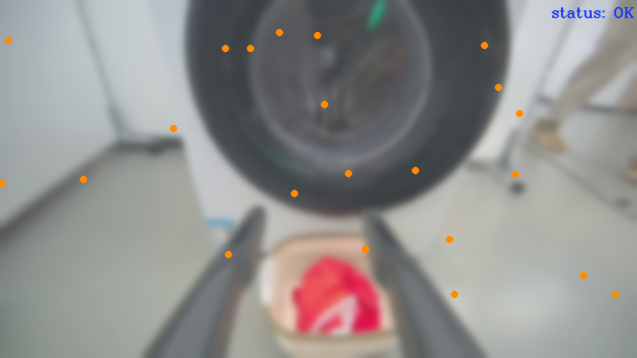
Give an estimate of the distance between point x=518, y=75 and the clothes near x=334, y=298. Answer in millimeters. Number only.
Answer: 1062
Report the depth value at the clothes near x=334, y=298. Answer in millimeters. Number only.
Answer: 445
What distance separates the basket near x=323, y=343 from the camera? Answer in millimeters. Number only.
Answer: 354
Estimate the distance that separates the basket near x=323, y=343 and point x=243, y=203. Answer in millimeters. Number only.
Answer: 319
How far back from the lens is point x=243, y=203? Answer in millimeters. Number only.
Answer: 548
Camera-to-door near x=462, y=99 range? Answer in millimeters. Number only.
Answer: 343
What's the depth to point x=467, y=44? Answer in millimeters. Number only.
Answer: 316
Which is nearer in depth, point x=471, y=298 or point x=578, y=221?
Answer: point x=471, y=298
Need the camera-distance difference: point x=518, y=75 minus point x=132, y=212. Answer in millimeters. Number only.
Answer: 151
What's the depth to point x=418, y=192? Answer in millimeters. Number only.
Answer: 420
